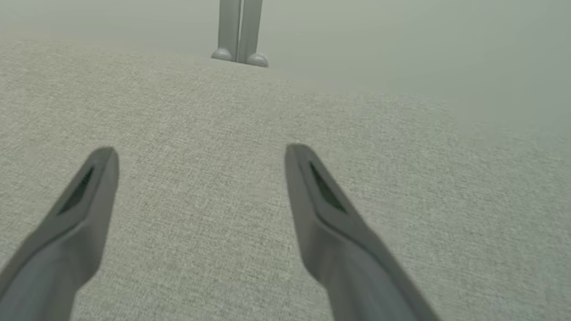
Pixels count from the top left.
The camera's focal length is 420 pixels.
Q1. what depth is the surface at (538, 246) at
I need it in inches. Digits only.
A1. 10.9

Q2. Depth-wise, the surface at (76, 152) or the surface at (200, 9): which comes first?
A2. surface at (76, 152)

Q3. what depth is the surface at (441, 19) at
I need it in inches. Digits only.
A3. 27.2

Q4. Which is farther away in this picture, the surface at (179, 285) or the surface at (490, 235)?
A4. surface at (490, 235)

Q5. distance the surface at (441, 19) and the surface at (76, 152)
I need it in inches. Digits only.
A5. 23.9

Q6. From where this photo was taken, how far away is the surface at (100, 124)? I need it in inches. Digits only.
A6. 11.6

